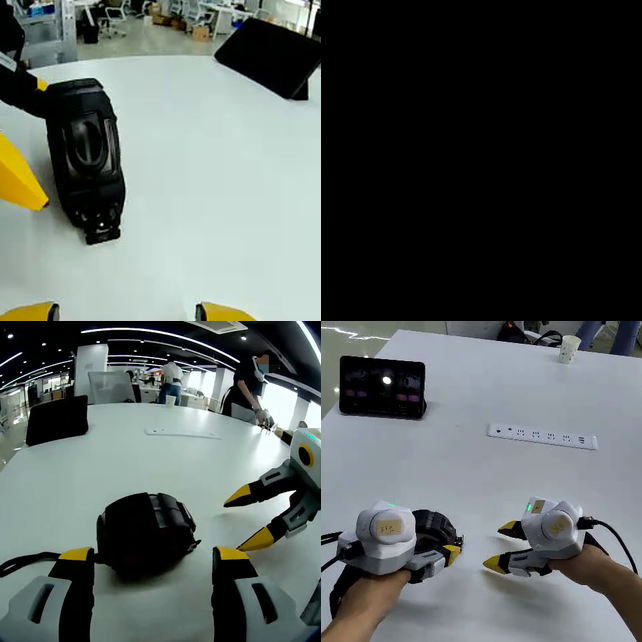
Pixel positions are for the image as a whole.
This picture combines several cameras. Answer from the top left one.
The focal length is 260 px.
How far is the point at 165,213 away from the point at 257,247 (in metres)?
0.08

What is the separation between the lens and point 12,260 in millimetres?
158

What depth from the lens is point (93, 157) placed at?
173 millimetres

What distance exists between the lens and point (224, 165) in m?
0.27

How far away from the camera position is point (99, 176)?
17.6cm

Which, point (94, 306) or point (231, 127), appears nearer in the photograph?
point (94, 306)

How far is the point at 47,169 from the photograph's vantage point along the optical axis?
0.25m

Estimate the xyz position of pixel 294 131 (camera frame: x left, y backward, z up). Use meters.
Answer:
(-0.200, -0.353, 0.044)

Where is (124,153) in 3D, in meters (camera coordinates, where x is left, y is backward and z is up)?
(0.038, -0.277, 0.008)

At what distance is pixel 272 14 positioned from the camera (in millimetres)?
4907

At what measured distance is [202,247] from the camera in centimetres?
18.7

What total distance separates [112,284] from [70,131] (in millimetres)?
106

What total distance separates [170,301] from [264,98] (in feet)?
1.31

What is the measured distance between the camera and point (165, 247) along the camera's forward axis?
0.609 feet

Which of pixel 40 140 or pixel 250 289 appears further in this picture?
pixel 40 140

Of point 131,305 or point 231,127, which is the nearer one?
point 131,305

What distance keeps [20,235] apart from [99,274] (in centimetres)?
7.3
